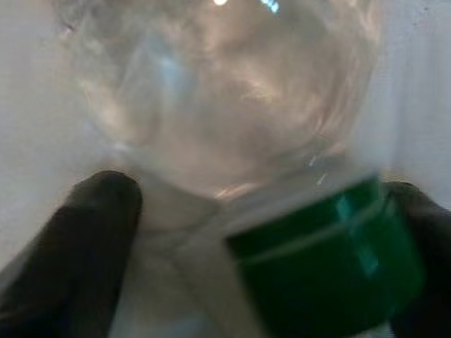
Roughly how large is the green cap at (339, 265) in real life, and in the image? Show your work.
Actual span: about 2.8 cm
Edges: (253, 302), (409, 236)
Span in the image = sqrt((409 - 253)^2 + (302 - 236)^2) = 169 px
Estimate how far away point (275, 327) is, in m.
0.066
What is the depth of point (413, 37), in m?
0.101
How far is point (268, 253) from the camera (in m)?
0.065
